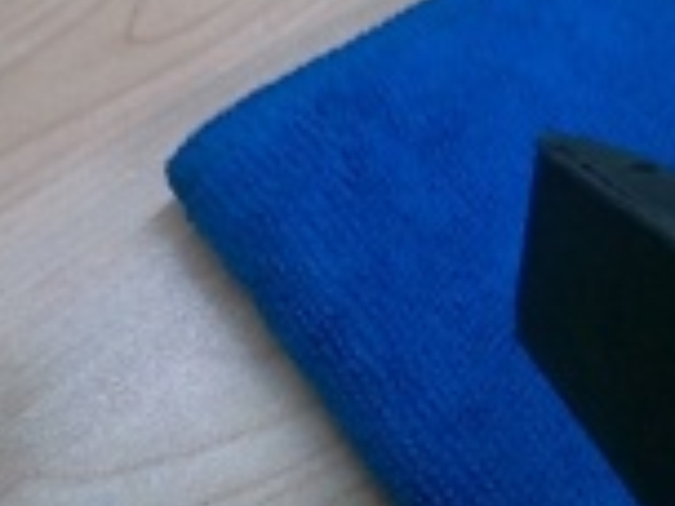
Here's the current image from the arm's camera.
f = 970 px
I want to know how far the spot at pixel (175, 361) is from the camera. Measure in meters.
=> The spot at pixel (175, 361) sits about 0.147 meters away.
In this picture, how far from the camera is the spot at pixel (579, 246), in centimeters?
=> That's 9.9 centimeters.
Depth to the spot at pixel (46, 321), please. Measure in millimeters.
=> Approximately 144 millimeters.
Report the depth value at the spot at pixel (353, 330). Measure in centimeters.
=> About 13.8 centimeters from the camera.
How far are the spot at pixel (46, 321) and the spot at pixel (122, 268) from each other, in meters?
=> roughly 0.014 meters
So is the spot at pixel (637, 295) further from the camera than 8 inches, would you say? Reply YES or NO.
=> NO
